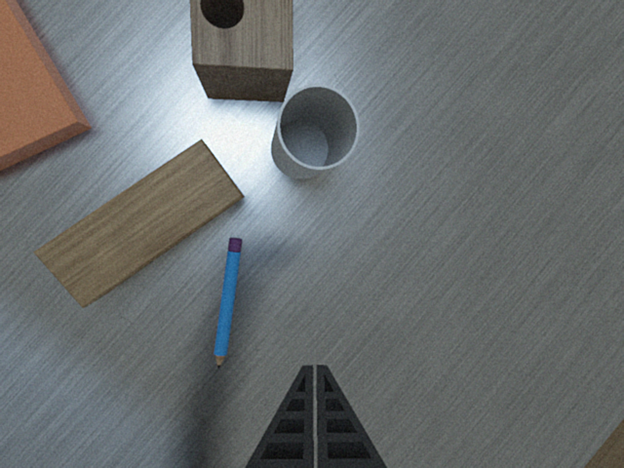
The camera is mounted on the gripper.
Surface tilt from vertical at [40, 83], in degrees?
90°
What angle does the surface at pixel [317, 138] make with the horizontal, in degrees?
0°
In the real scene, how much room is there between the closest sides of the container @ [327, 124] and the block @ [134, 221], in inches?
1.4 in
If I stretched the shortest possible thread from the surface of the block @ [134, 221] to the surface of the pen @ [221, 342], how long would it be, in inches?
0.8 in
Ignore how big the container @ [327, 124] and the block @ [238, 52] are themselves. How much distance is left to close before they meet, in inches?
0.6 in
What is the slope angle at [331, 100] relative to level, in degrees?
90°
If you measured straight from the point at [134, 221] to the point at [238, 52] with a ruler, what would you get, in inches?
5.1 in
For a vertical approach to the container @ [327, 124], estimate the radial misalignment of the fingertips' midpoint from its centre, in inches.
4.0 in
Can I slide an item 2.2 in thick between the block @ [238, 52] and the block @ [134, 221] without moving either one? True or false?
false
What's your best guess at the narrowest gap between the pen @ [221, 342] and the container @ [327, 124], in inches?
2.5 in
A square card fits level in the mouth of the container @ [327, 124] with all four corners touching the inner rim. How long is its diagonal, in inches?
1.8 in
